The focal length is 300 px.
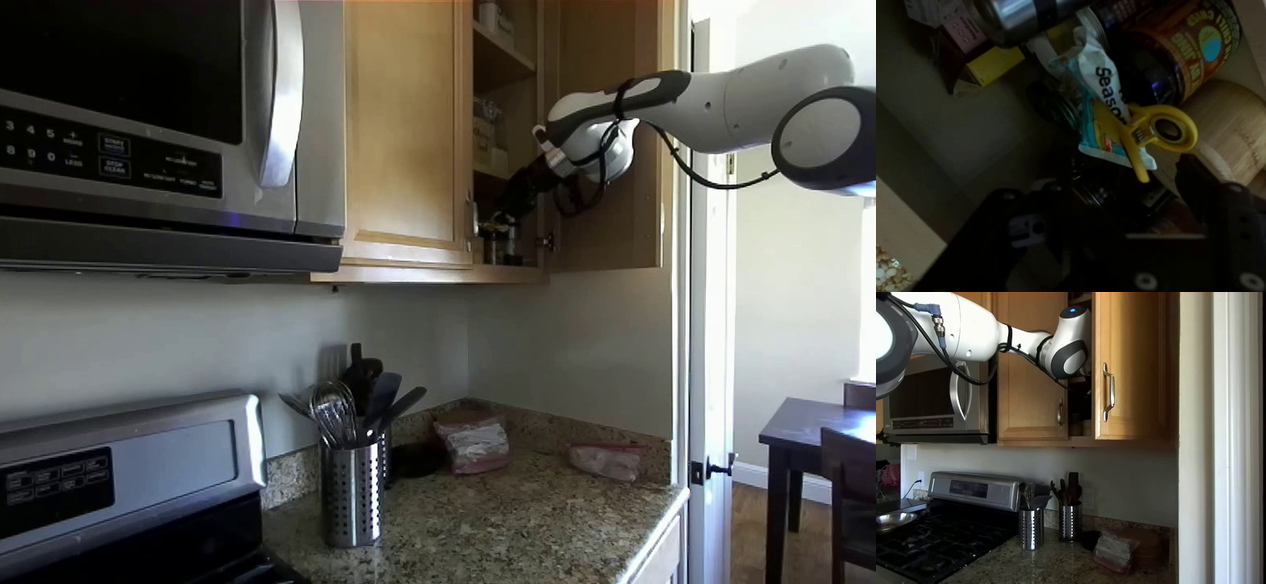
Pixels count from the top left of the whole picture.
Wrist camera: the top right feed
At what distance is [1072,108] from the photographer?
0.266 metres

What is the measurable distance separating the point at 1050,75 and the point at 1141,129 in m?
0.156

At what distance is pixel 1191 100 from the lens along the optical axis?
0.242 m

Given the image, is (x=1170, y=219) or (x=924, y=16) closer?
(x=924, y=16)

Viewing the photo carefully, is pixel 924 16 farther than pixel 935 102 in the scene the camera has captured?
No

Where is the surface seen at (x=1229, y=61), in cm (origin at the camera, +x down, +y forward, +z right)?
(-6.6, 23.1, 12.3)

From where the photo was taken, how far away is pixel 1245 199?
0.115 m

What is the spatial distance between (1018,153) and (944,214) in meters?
0.242

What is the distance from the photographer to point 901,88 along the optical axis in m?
0.364

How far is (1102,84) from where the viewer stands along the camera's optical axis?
0.182 meters

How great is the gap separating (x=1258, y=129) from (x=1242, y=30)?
0.240ft

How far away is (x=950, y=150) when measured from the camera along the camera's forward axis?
1.289 ft

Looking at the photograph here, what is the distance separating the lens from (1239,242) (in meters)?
0.084

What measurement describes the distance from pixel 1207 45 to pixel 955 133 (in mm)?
318

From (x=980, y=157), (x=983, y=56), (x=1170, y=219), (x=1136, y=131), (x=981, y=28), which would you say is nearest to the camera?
(x=981, y=28)

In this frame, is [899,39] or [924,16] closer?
[924,16]

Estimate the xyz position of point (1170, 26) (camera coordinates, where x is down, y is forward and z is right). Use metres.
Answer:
(-0.077, 0.190, 0.063)

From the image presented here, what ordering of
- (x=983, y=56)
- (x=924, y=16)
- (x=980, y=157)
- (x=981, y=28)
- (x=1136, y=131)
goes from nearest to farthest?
(x=981, y=28)
(x=1136, y=131)
(x=924, y=16)
(x=983, y=56)
(x=980, y=157)

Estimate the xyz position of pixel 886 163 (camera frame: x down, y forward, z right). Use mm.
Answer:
(9, 161, -100)

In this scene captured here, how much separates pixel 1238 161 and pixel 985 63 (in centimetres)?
24.3

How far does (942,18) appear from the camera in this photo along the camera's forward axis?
0.931 feet

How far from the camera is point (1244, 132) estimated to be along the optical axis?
0.219 m

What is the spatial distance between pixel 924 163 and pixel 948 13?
0.146 m
